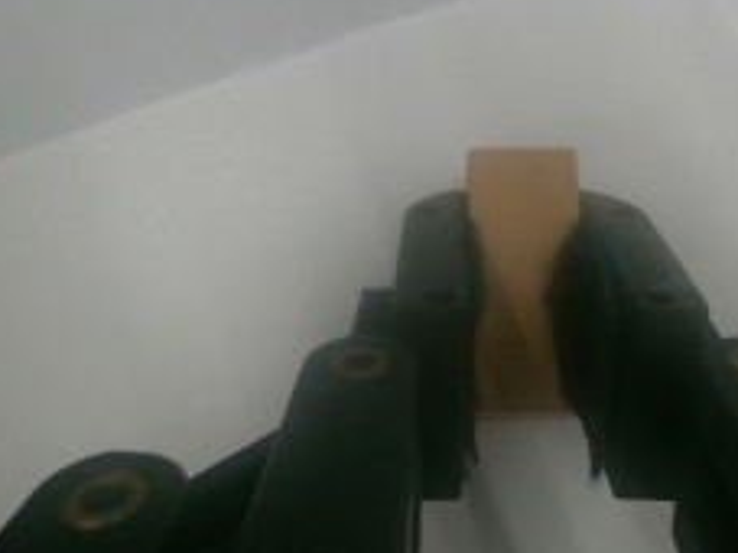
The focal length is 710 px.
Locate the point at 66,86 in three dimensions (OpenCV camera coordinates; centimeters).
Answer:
(-5.1, -3.3, 12.7)

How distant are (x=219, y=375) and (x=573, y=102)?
7.5cm

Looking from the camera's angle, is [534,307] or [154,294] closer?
[534,307]

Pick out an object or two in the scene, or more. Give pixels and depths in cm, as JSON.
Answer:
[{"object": "loose paper sheet", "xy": [261, 219], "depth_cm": 11.9}]

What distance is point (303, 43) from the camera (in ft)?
0.416

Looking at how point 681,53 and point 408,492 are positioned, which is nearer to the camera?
point 408,492

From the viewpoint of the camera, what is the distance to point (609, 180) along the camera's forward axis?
117mm

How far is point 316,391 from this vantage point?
68 mm

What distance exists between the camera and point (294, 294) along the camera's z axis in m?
0.115

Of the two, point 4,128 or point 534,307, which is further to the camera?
point 4,128

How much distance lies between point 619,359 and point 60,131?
0.099 metres

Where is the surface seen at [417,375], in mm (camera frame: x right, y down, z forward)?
(5, 10, 70)

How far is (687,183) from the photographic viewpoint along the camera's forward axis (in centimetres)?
11.6

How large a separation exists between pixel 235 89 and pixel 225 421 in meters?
0.056

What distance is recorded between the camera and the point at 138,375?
11.3cm

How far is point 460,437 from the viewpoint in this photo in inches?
2.99

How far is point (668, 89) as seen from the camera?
0.121 meters
